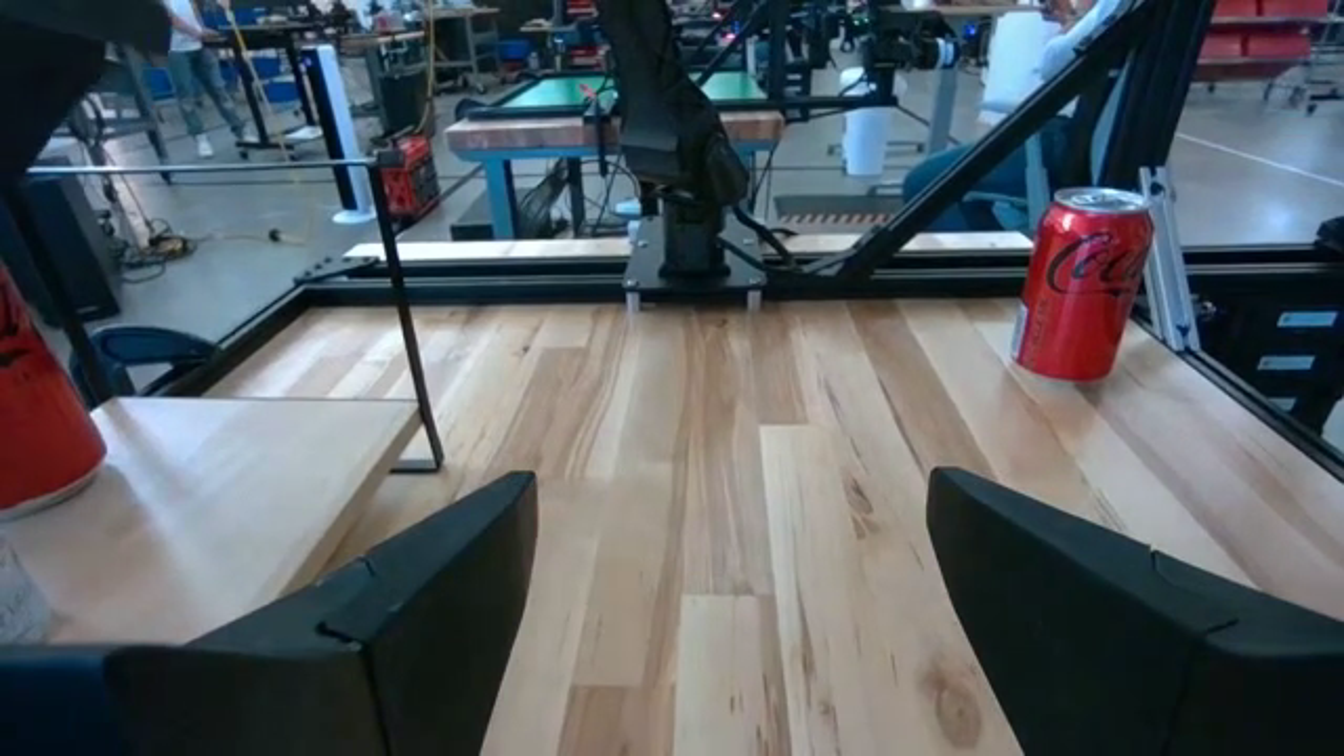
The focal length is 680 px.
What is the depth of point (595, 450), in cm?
42.3
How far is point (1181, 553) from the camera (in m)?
0.331
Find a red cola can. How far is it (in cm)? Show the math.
Position in the image: (1095, 234)
Opposite edges: (1059, 379), (1106, 190)
Apparent size = √((1106 - 1059)² + (379 - 190)²) = 195 px
True size ≈ 12.7 cm
Distance = focal length · true size / apparent size = 680 · 12.7 / 195 = 44.3 cm
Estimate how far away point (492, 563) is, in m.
0.086
